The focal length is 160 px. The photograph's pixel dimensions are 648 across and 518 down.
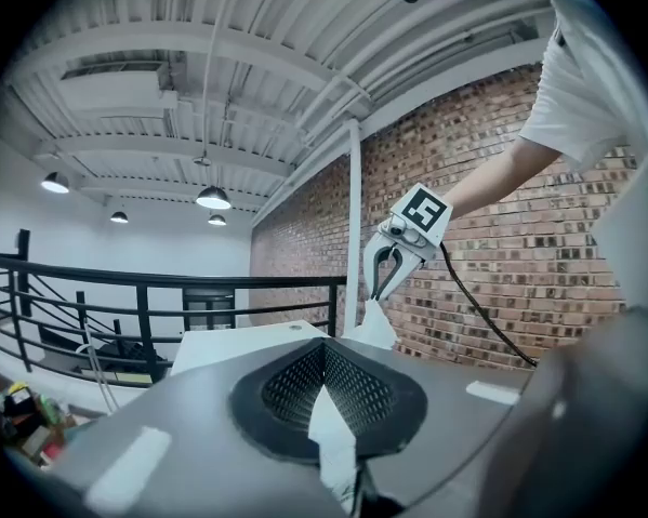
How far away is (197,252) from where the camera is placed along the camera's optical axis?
4.634 metres

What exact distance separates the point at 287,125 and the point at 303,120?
359 millimetres

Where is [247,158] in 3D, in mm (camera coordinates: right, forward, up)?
(-1357, 2473, 1789)

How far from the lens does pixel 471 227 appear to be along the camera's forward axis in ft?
2.427

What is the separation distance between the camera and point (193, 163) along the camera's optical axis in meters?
2.602

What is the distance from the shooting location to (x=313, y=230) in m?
2.188

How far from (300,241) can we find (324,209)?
707 millimetres

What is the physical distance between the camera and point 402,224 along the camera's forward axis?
0.236m

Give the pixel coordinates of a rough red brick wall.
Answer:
[498, 256]

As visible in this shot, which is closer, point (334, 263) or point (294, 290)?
point (334, 263)

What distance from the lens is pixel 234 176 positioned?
339.7cm

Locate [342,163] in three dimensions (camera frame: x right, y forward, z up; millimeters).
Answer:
(215, 1749, 1116)

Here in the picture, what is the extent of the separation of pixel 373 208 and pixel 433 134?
750mm

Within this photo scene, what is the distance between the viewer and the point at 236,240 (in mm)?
5389

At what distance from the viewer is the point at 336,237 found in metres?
1.758

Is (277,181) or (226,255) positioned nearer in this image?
(277,181)

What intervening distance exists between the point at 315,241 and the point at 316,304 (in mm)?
988

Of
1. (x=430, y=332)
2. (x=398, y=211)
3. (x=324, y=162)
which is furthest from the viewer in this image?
(x=324, y=162)

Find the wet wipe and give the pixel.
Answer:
(374, 326)
